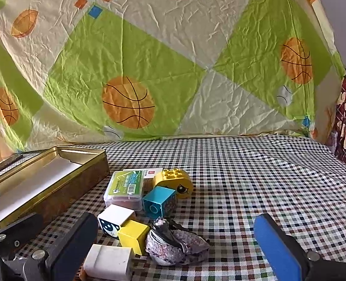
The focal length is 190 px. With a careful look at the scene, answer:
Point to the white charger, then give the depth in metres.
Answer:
[108, 263], 0.147 metres

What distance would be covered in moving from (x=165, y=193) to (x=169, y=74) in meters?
0.36

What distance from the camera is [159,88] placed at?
0.52 meters

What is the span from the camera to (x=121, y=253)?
0.528 feet

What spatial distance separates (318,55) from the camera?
47.1 cm

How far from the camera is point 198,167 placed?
1.282ft

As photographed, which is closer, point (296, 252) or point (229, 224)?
point (296, 252)

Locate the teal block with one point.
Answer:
(159,202)

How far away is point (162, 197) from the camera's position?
0.24 metres

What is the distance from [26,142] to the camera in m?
0.56

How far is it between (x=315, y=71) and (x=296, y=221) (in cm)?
55.6

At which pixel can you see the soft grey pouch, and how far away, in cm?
(176,245), 16.0 cm

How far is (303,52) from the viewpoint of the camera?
1.513 feet

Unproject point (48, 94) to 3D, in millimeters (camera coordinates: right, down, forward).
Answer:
(-409, -163, 518)

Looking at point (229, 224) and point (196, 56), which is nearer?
point (229, 224)

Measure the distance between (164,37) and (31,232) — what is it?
0.52 meters

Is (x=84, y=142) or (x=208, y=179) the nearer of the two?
(x=208, y=179)

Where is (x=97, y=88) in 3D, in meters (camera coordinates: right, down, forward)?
(-0.221, -0.155, 0.514)

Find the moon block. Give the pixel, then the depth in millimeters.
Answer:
(115, 220), 198 millimeters

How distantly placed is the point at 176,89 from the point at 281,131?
1.172 ft

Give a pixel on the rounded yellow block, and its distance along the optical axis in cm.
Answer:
(175, 180), 27.7 cm

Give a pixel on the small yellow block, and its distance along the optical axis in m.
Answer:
(133, 236), 0.176 m

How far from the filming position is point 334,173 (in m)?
0.30
